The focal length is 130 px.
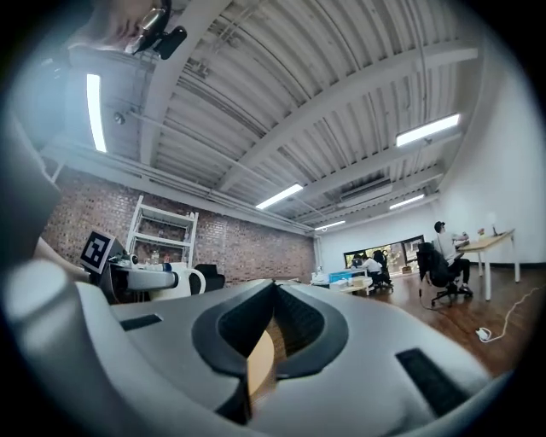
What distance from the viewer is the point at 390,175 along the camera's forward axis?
2.675m

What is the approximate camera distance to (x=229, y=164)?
234.8cm

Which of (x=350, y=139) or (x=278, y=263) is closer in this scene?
(x=350, y=139)

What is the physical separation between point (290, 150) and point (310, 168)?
0.670 meters

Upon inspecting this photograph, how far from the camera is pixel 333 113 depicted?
1457 mm

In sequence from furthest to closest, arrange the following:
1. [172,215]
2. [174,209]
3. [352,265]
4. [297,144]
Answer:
[352,265] → [174,209] → [297,144] → [172,215]

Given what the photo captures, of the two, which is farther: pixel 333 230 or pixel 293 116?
pixel 333 230

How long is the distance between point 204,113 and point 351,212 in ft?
17.020

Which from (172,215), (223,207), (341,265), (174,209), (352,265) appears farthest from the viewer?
(341,265)

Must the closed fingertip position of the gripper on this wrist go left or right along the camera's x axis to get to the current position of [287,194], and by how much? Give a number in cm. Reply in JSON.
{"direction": "right", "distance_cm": 25.4}

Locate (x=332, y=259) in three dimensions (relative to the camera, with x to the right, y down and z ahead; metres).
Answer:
(2.420, 1.806, 4.915)

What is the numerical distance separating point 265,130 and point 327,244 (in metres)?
4.881

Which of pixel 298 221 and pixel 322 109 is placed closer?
pixel 322 109

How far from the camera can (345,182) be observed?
2548 millimetres

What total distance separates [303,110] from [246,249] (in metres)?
3.177

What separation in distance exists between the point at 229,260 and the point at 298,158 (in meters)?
2.683

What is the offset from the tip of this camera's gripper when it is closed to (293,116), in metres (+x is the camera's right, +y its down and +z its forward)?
(0.262, -1.361, 1.335)

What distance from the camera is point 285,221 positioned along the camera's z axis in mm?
4354

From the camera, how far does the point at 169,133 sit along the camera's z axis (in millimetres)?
1511

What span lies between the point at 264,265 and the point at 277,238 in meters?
1.105

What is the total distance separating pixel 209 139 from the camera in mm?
1779

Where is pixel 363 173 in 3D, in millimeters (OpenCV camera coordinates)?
(1825, -867, 2264)

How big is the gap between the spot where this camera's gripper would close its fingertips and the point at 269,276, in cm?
390.1

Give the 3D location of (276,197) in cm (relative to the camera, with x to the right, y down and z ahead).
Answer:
(6.2, -35.2, 242.9)

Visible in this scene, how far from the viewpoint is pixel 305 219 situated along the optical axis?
190.90 inches

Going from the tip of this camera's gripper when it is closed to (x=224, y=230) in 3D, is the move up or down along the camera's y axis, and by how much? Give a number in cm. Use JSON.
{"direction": "down", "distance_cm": 30.6}

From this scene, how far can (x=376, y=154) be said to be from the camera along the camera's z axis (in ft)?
6.805
